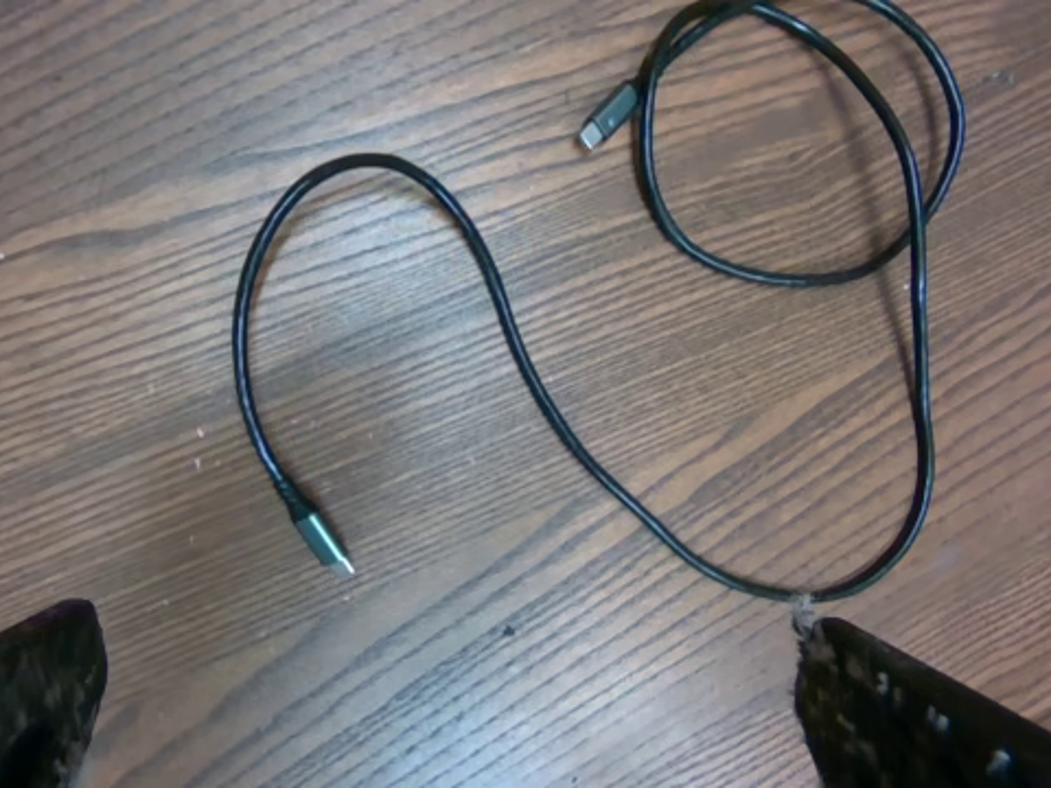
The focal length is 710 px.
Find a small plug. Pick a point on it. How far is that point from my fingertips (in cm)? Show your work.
Where the fingertips would meet: pixel (454, 647), depth ≈ 9.5 cm
Small plug: pixel (614, 112), depth ≈ 26.5 cm
Forward = object depth - fingertip depth = 26.5 - 9.5 = 17.0 cm
Right of the fingertips ≈ 5.8 cm
Down from the fingertips ≈ -13.9 cm
Distance = √(forward² + right² + down²) = √(17.0² + 5.8² + (-13.9)²) = 22.7 cm
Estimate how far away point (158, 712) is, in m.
0.256
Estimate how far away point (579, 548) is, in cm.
27.8
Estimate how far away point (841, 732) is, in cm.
8.6
